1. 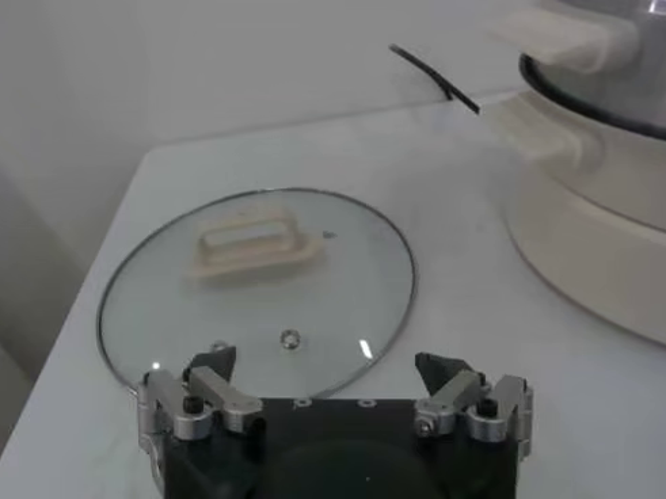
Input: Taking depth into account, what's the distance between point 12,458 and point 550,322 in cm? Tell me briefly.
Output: Just about 39.0 cm.
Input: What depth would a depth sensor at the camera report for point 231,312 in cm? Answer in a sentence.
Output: It's roughly 36.3 cm from the lens.
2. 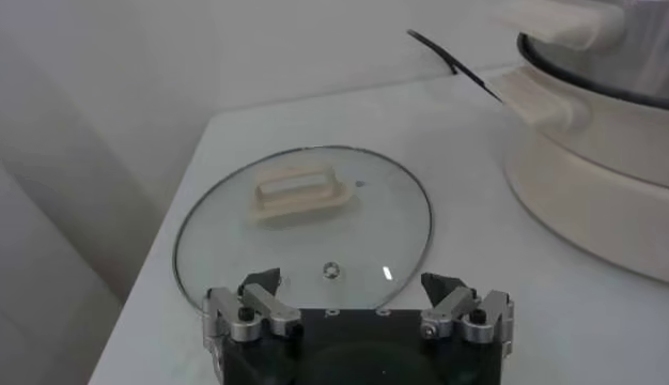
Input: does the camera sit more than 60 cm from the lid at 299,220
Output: No.
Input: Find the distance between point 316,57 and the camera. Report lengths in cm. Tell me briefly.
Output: Depth: 59.7 cm.
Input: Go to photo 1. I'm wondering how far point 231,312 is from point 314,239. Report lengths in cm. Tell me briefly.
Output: Approximately 9.3 cm.
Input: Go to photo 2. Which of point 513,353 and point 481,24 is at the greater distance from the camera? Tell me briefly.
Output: Point 481,24, I'd say.
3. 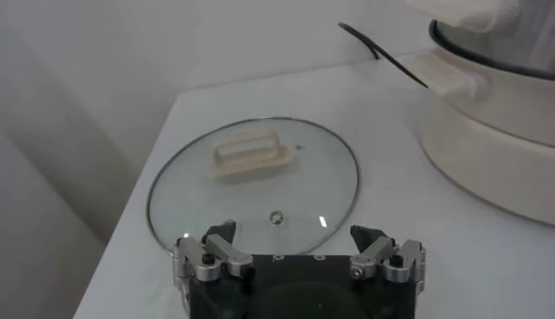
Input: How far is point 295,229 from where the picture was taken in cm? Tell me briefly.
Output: Roughly 30.6 cm from the viewpoint.
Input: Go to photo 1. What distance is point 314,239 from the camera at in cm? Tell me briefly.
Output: Looks like 38.5 cm.
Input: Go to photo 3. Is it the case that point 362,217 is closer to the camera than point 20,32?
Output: Yes.
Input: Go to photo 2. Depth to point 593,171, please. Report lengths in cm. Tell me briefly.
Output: Around 26.7 cm.
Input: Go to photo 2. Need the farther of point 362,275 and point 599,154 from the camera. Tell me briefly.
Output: point 362,275
